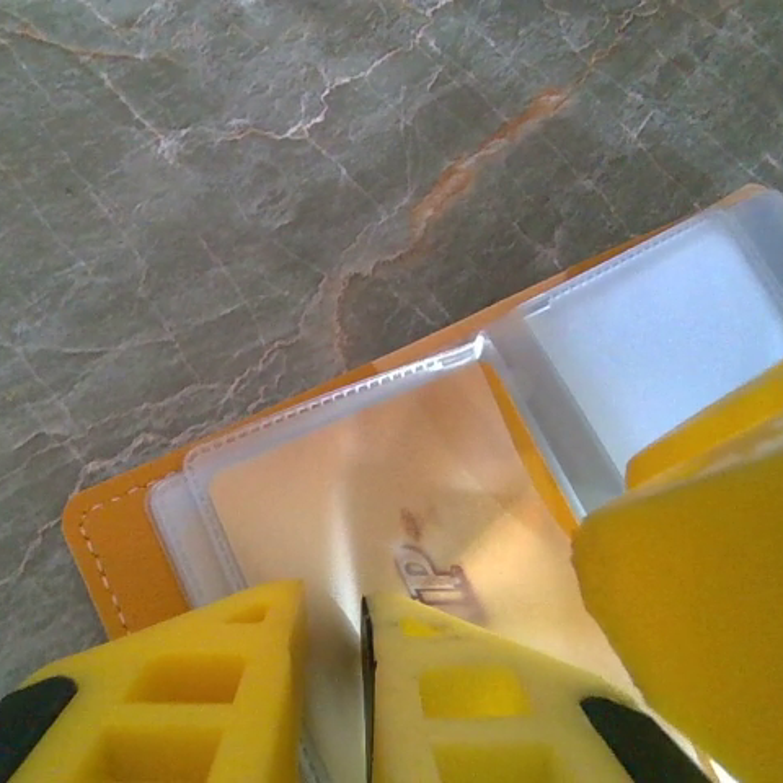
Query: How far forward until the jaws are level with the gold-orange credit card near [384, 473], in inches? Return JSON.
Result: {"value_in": 0.8}
